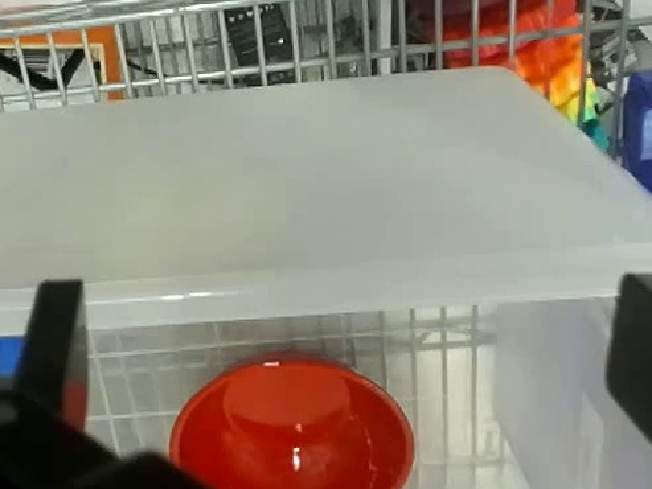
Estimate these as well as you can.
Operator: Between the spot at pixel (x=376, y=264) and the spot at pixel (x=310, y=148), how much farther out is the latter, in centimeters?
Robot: 13 cm
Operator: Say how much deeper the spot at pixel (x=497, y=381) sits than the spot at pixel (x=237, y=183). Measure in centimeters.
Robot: 24 cm
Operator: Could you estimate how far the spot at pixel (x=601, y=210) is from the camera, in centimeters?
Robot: 40 cm
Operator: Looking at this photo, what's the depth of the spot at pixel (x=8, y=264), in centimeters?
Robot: 39 cm
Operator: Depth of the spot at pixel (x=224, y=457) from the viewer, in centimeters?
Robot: 68 cm
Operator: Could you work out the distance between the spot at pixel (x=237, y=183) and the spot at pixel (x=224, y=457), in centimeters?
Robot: 29 cm
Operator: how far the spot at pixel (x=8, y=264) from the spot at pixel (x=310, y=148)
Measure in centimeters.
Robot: 16 cm
